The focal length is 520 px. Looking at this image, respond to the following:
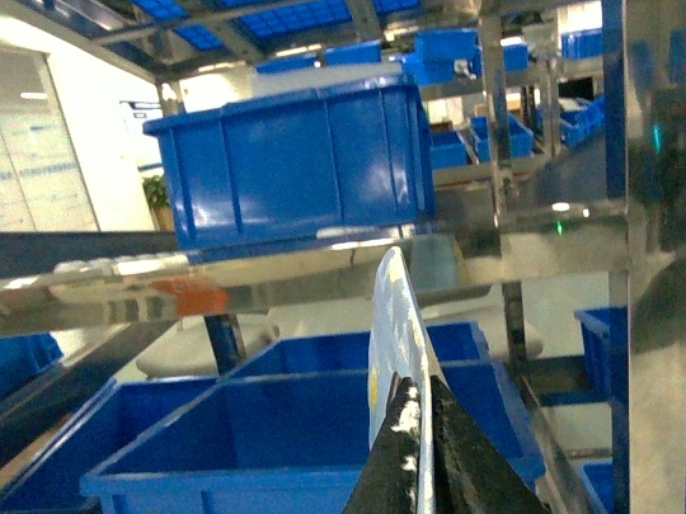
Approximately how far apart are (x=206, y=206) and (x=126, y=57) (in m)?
0.43

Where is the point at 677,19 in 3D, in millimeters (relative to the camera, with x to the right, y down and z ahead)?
(179, -128, 267)

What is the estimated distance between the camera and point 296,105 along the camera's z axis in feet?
2.10

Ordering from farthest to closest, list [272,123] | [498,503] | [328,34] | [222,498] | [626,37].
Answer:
[328,34] → [272,123] → [222,498] → [626,37] → [498,503]

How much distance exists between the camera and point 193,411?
75.7 cm

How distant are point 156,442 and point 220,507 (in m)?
0.19

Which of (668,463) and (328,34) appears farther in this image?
(328,34)

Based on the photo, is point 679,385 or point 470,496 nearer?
point 470,496

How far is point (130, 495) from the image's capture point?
524mm

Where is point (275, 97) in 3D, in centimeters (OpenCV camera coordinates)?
(-8.2, -19.7, 64.3)

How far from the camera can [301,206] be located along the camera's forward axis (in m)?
0.66

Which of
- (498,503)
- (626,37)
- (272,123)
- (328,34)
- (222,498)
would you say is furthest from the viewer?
(328,34)

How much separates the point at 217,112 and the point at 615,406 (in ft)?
1.79

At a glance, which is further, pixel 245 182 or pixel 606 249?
pixel 245 182

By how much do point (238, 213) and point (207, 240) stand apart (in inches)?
2.29

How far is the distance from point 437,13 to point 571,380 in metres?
0.79

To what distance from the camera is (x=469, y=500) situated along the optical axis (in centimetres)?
6.7

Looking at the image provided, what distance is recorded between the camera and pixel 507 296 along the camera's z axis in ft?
3.42

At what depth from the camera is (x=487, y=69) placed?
0.97 m

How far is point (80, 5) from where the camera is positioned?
84.0 cm

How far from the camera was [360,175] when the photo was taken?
63.9 cm

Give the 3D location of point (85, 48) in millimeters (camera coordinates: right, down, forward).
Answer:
(-429, -349, 895)

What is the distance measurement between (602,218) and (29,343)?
0.81 metres
